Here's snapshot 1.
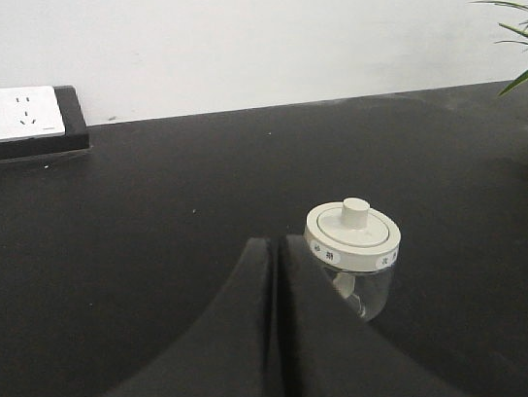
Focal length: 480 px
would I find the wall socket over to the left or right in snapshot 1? left
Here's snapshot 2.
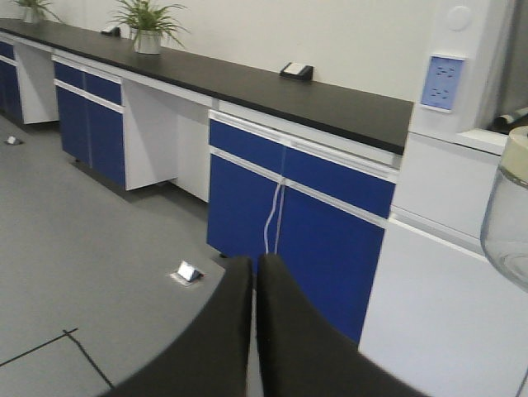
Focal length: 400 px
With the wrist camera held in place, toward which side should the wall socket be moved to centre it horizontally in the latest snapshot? left
